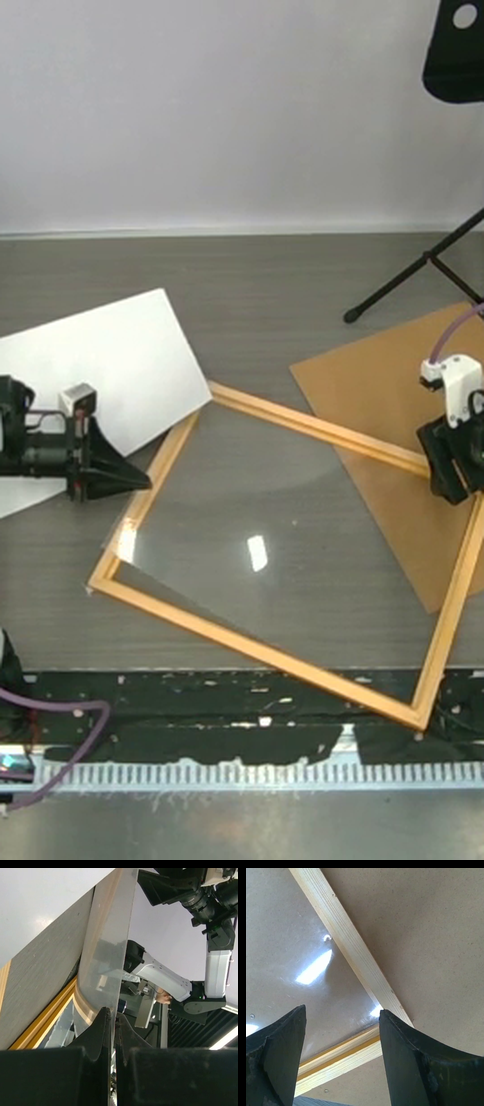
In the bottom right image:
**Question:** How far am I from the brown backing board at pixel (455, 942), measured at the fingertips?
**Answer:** 116mm

